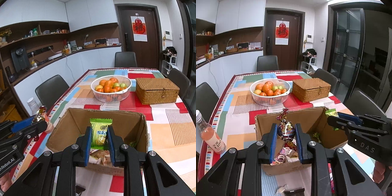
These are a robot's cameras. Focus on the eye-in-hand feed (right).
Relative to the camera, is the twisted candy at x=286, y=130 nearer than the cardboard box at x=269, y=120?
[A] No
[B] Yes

B

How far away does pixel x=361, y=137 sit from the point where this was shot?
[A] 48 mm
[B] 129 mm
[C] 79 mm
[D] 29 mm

C

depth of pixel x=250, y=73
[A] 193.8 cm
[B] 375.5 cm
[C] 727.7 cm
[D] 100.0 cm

D

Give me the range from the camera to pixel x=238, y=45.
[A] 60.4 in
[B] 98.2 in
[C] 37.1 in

A

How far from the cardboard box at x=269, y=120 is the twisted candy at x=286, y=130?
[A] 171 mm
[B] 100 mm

A

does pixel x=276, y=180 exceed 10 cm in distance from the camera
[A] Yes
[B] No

A

